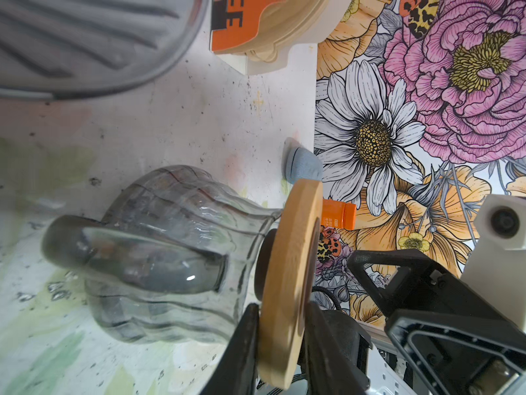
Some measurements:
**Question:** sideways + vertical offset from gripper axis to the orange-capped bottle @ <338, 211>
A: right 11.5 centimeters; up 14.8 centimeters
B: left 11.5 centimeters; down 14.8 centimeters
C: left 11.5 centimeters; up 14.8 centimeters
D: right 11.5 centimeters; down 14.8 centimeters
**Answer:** D: right 11.5 centimeters; down 14.8 centimeters

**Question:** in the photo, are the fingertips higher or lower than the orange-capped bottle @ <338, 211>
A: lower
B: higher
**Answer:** A: lower

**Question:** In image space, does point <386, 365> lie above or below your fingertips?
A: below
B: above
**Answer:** A: below

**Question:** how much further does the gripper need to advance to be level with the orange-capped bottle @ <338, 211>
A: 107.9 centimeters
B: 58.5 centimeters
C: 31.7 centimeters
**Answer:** C: 31.7 centimeters

